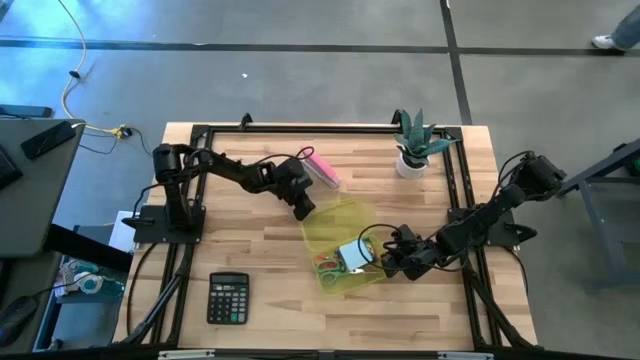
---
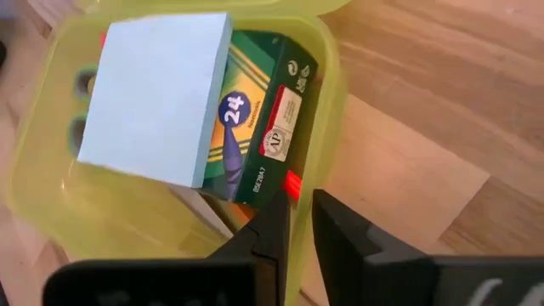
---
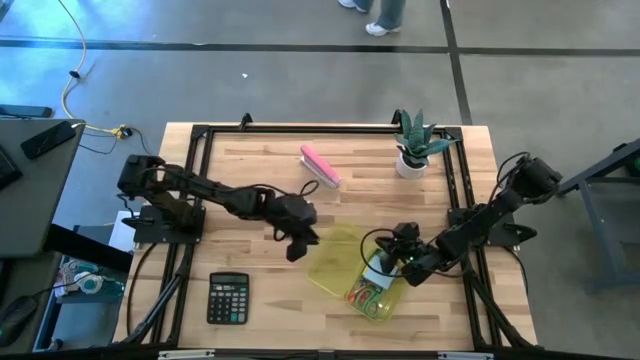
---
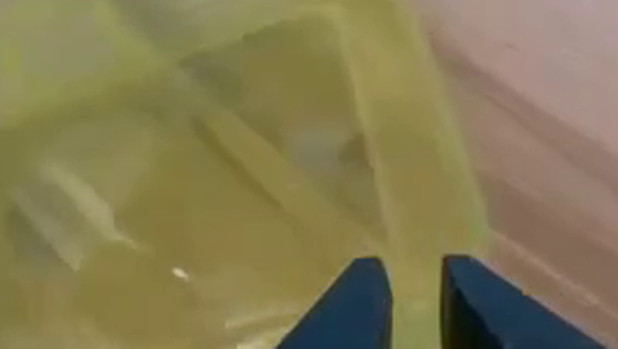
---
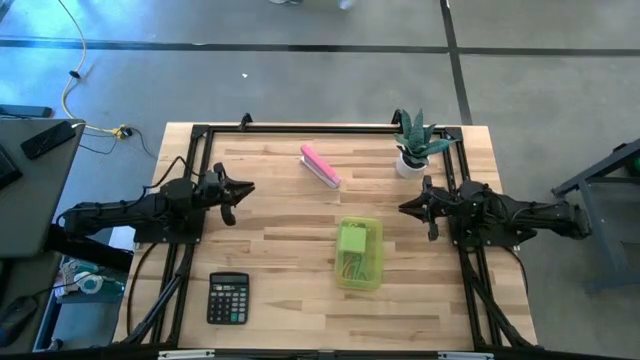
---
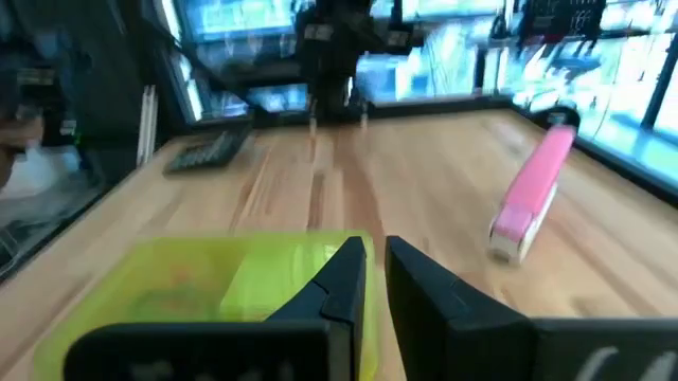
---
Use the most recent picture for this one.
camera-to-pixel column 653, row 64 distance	2796 millimeters
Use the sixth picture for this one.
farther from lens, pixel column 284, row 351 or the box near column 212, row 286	The box near column 212, row 286
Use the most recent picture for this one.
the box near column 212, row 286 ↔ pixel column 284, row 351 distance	318 millimeters
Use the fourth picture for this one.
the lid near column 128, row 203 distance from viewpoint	221 millimeters
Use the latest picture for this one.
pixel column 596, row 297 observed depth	282 millimeters
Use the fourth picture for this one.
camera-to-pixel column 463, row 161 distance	184 millimeters
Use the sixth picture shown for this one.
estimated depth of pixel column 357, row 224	405 millimeters
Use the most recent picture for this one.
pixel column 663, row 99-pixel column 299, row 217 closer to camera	Pixel column 299, row 217
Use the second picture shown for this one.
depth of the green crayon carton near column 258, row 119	116 millimeters
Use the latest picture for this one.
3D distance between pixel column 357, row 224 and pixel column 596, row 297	234 millimeters
